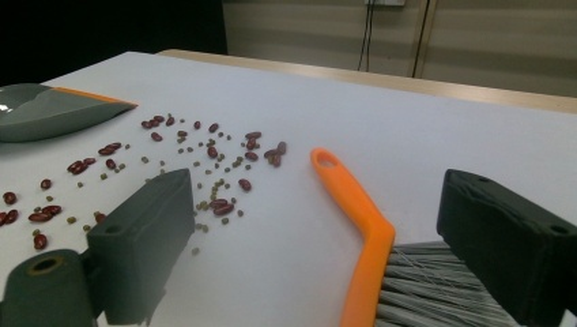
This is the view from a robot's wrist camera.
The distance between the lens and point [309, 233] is 0.21 m.
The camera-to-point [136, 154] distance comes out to 0.30 m.
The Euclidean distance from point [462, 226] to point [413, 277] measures 0.10 m.
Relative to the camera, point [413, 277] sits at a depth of 0.17 m.
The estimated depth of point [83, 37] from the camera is 0.86 m.
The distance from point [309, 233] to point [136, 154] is 0.20 m.
